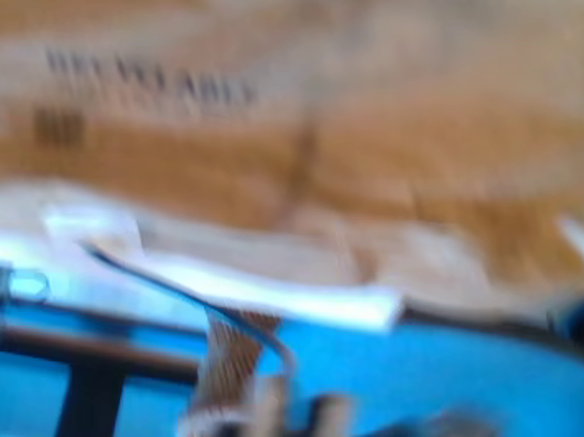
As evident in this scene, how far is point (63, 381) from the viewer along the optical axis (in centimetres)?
233.1

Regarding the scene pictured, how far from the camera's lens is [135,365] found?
7.844ft

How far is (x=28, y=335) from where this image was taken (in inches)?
91.40

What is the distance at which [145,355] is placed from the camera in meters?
2.350

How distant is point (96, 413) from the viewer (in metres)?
2.329

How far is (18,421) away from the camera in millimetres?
2276

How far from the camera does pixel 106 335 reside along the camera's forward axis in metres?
2.304

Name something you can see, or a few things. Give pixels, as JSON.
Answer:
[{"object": "printed cardboard sheet", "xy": [199, 128]}]

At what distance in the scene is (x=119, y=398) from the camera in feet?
7.749
